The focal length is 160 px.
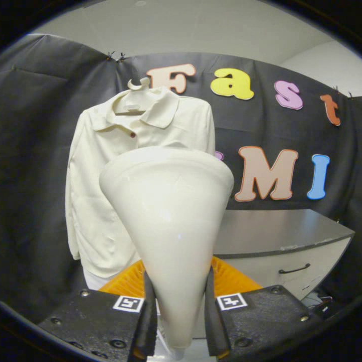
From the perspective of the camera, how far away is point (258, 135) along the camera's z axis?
0.701 meters

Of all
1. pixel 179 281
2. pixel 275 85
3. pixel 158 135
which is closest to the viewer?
pixel 179 281

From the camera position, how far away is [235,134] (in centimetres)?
71.5

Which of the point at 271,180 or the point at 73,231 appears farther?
the point at 271,180

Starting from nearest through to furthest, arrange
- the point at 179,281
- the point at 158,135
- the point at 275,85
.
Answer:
1. the point at 179,281
2. the point at 158,135
3. the point at 275,85

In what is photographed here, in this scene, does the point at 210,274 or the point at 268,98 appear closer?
the point at 210,274

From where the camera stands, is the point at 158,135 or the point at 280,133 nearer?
the point at 158,135

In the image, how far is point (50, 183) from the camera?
50.0cm

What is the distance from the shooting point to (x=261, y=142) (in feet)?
2.311

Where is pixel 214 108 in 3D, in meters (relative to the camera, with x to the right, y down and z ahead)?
(0.162, -0.410, 0.710)

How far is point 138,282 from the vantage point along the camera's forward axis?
85mm

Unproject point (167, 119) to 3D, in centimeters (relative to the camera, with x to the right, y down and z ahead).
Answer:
(-3.1, -16.7, 36.1)

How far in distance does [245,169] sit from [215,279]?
28.25 inches

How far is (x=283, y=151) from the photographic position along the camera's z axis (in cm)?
69.4

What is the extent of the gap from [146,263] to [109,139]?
37.4 cm

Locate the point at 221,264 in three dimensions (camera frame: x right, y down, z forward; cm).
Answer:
(3.2, 7.6, 11.0)

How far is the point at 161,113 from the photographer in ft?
1.179

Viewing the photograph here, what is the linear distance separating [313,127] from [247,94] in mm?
451

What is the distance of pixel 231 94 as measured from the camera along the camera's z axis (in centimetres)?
68.9

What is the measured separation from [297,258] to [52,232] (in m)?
0.881

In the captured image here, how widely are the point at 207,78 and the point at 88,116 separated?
65.4 centimetres

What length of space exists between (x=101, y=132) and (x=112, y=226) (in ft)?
0.940

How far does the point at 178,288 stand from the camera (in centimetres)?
8.4
